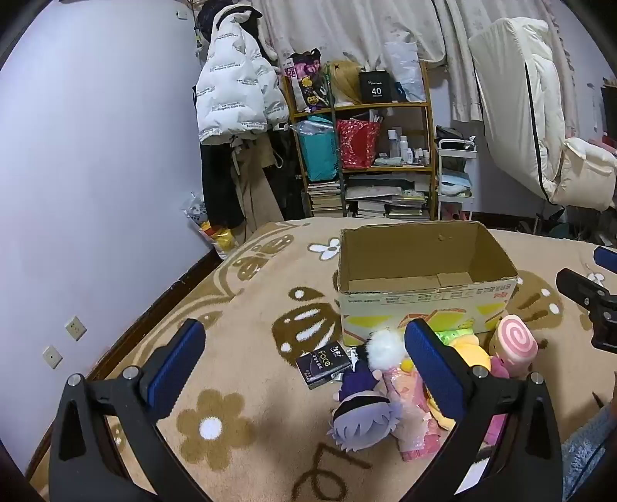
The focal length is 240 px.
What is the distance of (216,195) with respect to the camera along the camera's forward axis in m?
1.114

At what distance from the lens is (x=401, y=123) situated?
1.142 metres

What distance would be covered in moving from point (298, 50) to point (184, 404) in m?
1.557

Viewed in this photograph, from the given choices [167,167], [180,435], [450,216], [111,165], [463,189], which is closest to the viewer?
[180,435]

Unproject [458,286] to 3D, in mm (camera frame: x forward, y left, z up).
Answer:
(226, -173, -39)

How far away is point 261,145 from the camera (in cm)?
115.3

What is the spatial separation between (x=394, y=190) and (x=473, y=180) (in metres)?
0.577

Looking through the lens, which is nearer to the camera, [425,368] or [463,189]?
[425,368]

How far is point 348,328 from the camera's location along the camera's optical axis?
0.293m

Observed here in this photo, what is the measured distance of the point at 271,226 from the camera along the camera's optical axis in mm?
749

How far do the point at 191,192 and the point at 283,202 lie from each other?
21.21 inches

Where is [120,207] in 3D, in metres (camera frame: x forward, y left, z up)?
(0.859, 0.873, 0.210)

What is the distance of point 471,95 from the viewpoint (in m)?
0.752

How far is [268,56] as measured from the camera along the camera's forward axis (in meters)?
1.000

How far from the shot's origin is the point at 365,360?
0.268 metres

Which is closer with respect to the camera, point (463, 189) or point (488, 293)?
point (488, 293)

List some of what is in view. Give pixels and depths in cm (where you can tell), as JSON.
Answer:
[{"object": "open cardboard box", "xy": [424, 304], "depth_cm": 25.0}, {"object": "cluttered shelf", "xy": [366, 154], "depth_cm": 107.5}, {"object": "purple-haired doll", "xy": [360, 416], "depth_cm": 18.9}, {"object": "white pompom", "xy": [383, 347], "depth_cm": 26.2}, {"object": "yellow plush", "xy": [468, 353], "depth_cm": 20.5}, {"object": "pink swirl roll cushion", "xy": [515, 343]}]

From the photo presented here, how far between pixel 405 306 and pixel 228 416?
264mm
